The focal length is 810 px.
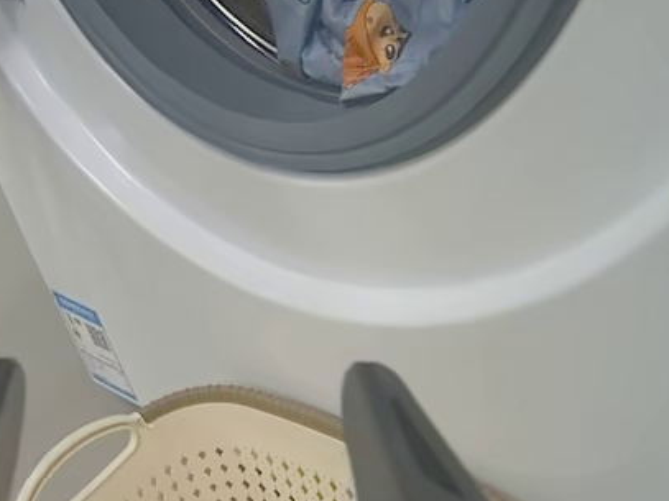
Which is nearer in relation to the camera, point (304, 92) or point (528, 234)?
point (528, 234)

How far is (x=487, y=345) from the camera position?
39.3 cm

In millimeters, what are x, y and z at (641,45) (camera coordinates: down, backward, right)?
(-68, -302, 99)

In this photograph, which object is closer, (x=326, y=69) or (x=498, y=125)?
(x=498, y=125)

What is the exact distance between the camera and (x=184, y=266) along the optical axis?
51.6 cm

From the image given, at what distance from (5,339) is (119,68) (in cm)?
51.7

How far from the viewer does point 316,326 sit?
0.466m

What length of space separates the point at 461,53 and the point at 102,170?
27.8 cm

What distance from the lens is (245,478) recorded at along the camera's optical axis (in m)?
0.567

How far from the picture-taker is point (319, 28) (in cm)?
47.5

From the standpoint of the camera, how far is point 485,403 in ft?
1.367

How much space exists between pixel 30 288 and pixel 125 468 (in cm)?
51.2

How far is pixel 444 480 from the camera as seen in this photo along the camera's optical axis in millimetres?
89

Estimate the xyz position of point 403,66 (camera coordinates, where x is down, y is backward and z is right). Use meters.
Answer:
(-0.091, -0.427, 0.031)

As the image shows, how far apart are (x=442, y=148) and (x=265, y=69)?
0.152m

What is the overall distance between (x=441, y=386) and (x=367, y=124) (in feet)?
0.462

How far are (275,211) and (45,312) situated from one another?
549mm

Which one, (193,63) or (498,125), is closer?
(498,125)

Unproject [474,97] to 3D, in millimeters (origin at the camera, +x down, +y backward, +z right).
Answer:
(-61, -348, 53)

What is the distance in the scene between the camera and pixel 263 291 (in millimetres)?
483

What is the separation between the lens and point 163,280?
0.544m
